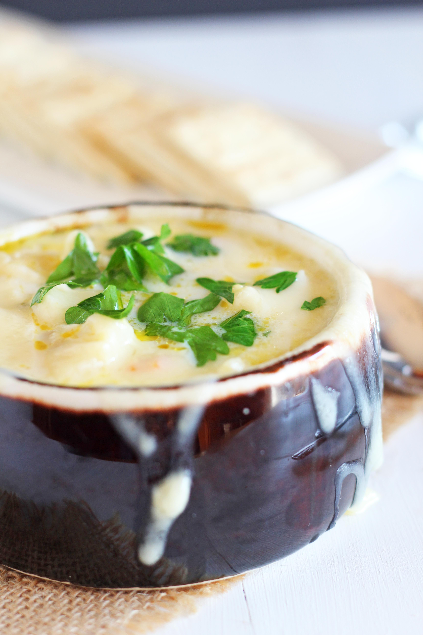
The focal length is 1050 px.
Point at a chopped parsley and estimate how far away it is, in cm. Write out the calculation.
Pixel: (194, 340)
Edge pixels: (147, 325), (228, 352)
Span in pixels = sqrt((228 - 147)^2 + (352 - 325)^2) = 85 px
Physical span: about 2.3 cm
Depth = focal length * physical span / span in pixels = 1050 * 2.3 / 85 = 28.4 cm
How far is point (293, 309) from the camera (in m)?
0.299
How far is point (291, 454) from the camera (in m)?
0.266
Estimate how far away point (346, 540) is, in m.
0.296
